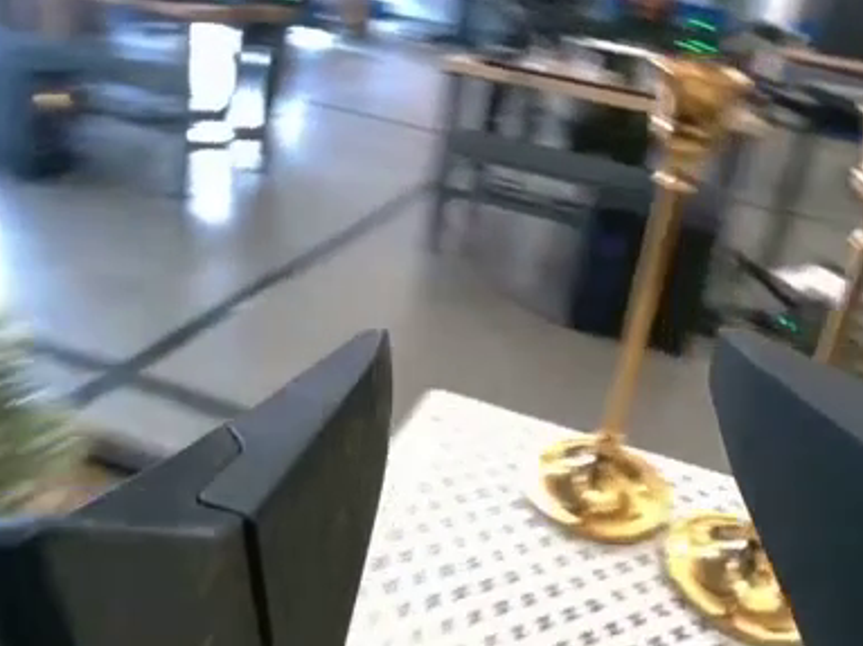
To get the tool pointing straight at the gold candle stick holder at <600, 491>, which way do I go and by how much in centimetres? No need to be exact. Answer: 3 cm right, 16 cm down
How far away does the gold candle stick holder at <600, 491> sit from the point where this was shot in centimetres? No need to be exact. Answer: ~32 cm
